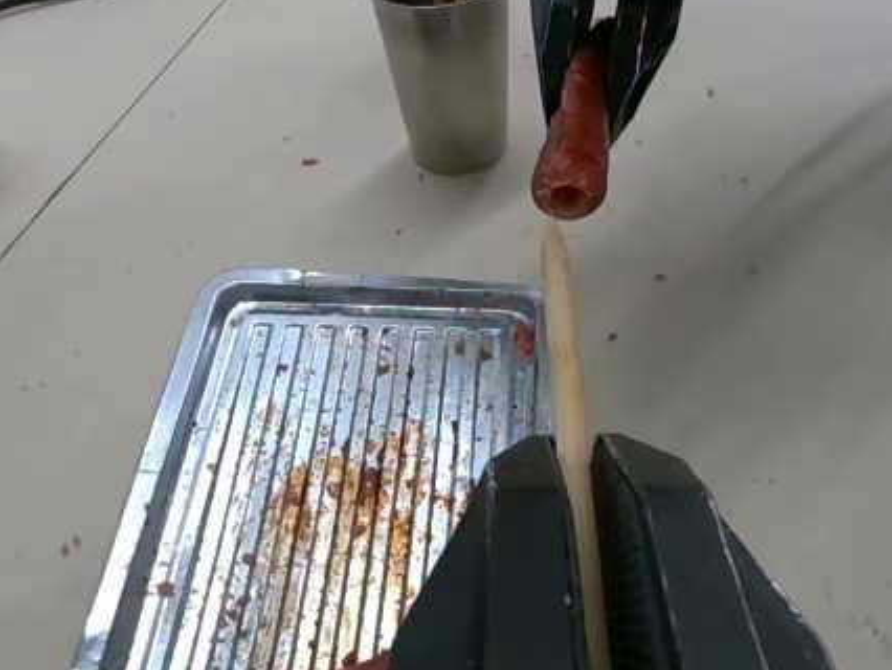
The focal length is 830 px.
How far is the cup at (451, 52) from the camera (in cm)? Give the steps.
Physical size: about 5.1 cm
Edges: (386, 52), (507, 52)
Size in the image = 507 - 386 = 121 px
Depth = focal length * physical size / size in the image = 830 * 5.1 / 121 = 35.0 cm
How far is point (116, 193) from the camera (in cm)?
39.5
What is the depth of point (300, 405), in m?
0.300
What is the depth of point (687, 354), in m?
0.308
